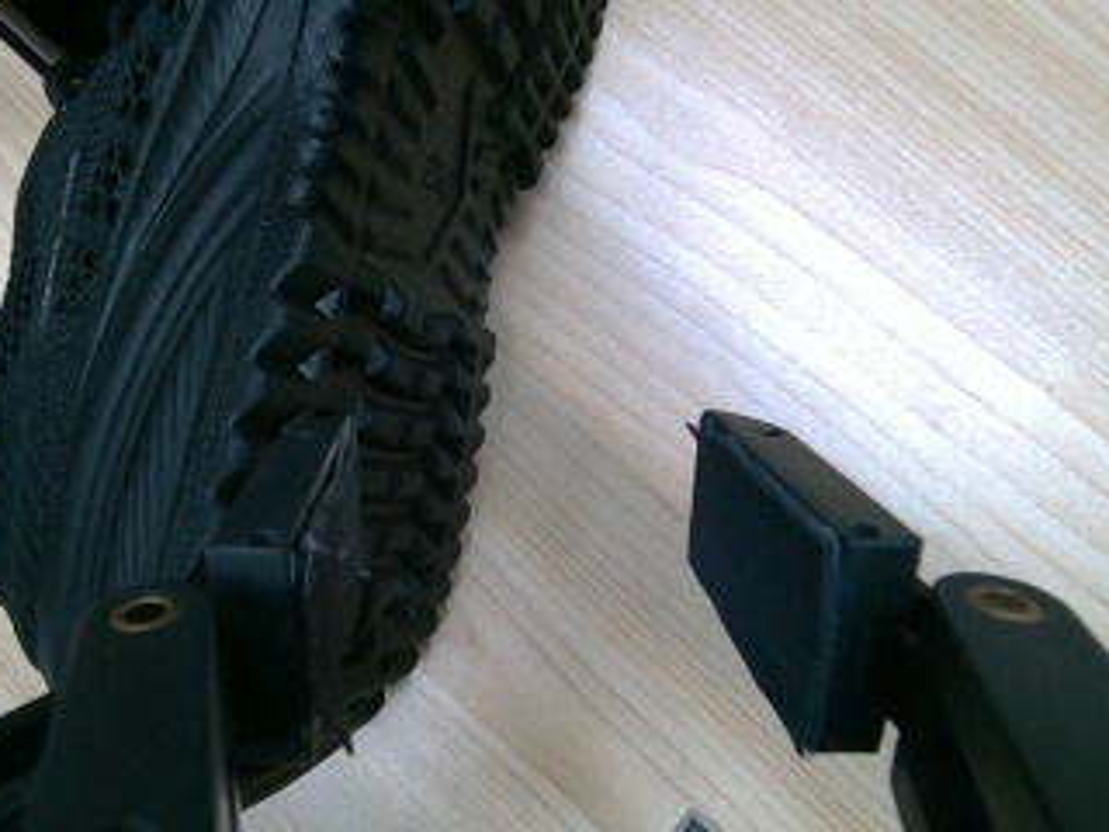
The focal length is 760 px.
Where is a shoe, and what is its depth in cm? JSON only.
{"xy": [285, 161], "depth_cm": 10.6}
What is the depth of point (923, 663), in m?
0.067
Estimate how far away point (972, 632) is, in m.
0.062
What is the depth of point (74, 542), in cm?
11.0
